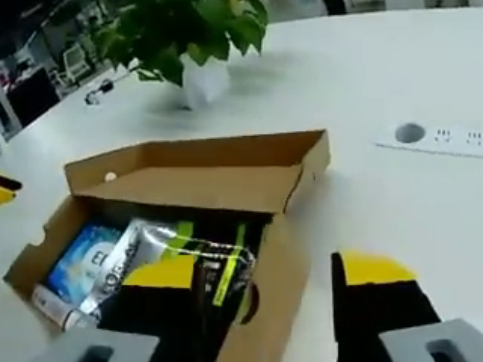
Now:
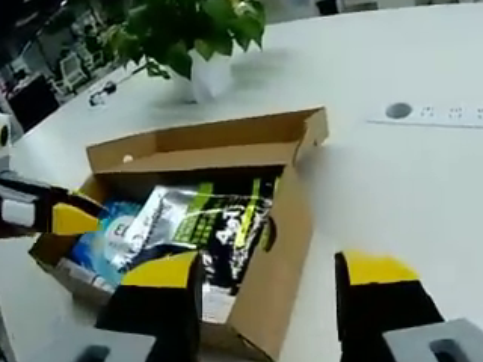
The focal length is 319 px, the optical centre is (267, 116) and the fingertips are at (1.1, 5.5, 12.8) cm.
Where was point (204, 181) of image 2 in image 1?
[184, 219]
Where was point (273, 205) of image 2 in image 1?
[258, 262]
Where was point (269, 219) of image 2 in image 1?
[251, 283]
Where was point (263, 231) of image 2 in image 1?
[244, 296]
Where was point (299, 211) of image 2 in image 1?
[291, 262]
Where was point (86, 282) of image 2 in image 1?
[59, 321]
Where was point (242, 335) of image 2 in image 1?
out of view
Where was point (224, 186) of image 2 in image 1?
[204, 228]
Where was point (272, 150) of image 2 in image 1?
[267, 176]
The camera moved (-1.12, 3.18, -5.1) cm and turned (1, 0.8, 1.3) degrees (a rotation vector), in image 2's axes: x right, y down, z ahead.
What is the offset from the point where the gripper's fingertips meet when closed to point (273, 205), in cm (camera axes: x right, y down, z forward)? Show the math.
Match in image 1: (258, 262)
Lens distortion: too large to triangulate
Depth ~ 23.1 cm
Right of the camera ~ 0.5 cm
Down from the camera ~ 6.7 cm
Offset = (right, down, depth) - fingertips = (0.5, 6.7, 23.1) - (1.1, 5.5, 12.8) = (-0.6, 1.2, 10.3) cm
Would closing now pinch that exact spot? no
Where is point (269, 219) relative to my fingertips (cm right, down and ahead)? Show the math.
Match in image 1: (251, 283)
Lens distortion: too large to triangulate
Depth ~ 22.2 cm
Right of the camera ~ 0.1 cm
Down from the camera ~ 7.5 cm
Offset = (right, down, depth) - fingertips = (0.1, 7.5, 22.2) - (1.1, 5.5, 12.8) = (-1.0, 2.0, 9.4) cm
Would closing now pinch that exact spot? no
